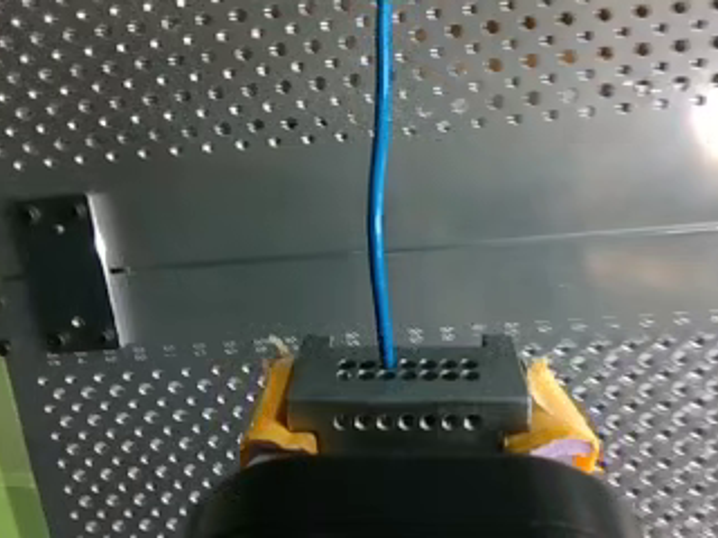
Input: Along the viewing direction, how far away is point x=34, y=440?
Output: About 47.4 cm
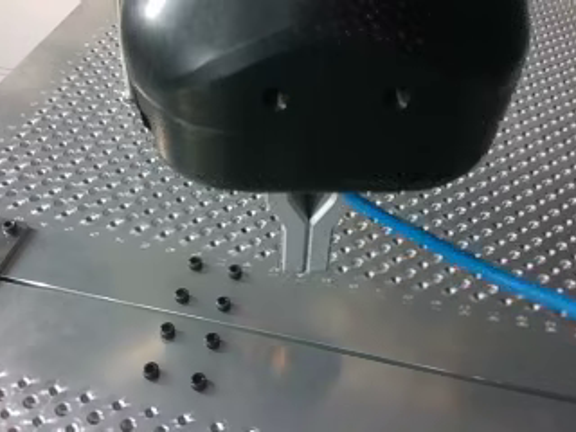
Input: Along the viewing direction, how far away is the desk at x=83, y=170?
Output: About 46.3 cm
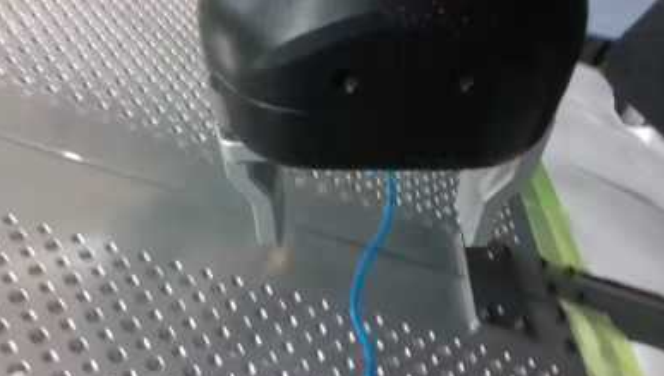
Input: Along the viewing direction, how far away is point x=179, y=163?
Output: About 40.4 cm
